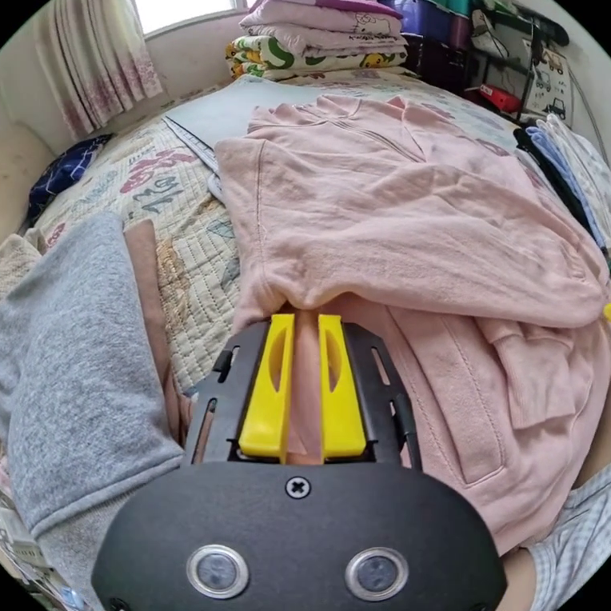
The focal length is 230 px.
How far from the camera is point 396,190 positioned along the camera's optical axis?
0.862 feet

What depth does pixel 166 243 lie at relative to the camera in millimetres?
306

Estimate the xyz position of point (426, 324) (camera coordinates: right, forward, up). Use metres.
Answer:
(0.113, 0.192, -0.017)

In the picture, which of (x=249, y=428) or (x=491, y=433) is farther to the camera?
(x=491, y=433)

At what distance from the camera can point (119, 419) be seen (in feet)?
0.323

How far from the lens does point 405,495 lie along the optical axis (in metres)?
0.041

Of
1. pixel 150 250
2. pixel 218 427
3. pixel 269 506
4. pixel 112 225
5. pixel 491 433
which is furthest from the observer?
pixel 150 250

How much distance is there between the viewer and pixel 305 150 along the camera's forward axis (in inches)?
13.91

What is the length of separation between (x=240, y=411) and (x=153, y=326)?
18.9 centimetres

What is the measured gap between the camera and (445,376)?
0.564 ft

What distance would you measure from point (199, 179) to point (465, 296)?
0.498 m

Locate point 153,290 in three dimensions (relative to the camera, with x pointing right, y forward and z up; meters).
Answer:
(-0.180, 0.233, 0.019)

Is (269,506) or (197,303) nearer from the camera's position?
(269,506)

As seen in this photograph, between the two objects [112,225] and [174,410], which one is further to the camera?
[112,225]

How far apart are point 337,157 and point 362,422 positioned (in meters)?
0.383

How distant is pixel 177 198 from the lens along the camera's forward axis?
1.238ft

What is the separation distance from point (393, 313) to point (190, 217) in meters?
0.342

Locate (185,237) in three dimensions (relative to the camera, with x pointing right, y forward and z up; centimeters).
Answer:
(-18.9, 31.6, 10.8)

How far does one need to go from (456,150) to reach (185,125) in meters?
0.828

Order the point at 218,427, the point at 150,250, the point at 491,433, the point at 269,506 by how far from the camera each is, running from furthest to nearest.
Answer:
the point at 150,250
the point at 491,433
the point at 218,427
the point at 269,506

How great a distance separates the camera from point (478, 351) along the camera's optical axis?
172mm

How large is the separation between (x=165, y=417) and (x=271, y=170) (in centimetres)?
32.0

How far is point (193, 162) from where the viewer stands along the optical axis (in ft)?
1.436
